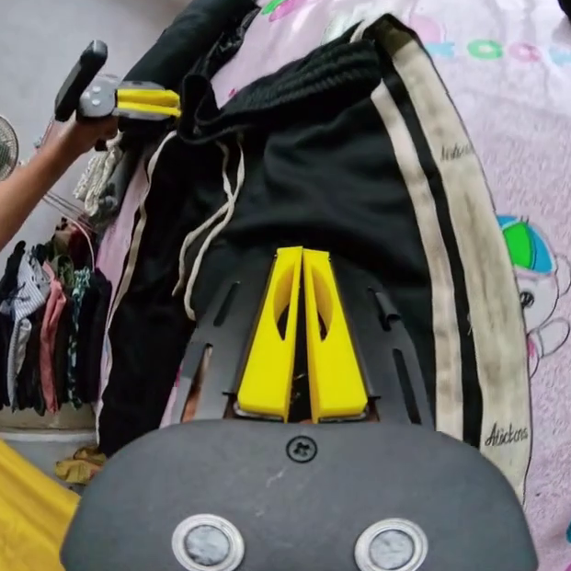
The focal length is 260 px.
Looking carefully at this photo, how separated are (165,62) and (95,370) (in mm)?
895

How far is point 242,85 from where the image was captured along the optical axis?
17.31 inches

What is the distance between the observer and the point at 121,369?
0.504 metres

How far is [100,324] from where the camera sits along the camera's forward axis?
65.3cm

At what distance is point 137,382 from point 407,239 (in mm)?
542

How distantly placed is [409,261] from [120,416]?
0.643m

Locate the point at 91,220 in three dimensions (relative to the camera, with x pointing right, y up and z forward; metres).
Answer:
(-0.808, 0.240, 0.869)

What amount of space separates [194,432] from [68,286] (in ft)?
2.823

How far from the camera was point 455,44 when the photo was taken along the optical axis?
0.180m

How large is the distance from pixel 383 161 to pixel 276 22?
58.8 cm

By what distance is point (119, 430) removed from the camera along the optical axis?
48.0 cm

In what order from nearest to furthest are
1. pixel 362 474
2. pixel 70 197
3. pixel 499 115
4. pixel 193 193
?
pixel 362 474, pixel 499 115, pixel 193 193, pixel 70 197

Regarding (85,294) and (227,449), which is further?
(85,294)

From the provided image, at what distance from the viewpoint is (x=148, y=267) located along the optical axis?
48.3 cm

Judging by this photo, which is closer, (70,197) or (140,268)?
(140,268)

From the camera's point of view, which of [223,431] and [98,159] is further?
[98,159]

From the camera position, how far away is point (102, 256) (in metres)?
0.838

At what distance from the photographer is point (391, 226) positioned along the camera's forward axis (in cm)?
20.8

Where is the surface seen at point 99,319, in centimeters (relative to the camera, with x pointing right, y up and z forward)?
(-54.7, -11.7, 65.2)

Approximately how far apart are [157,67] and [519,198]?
80.6 centimetres

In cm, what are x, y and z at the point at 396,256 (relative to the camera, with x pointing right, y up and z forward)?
(9.2, 2.2, 19.9)

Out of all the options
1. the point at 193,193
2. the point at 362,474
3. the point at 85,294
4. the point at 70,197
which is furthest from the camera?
the point at 70,197

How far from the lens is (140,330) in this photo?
0.479 metres
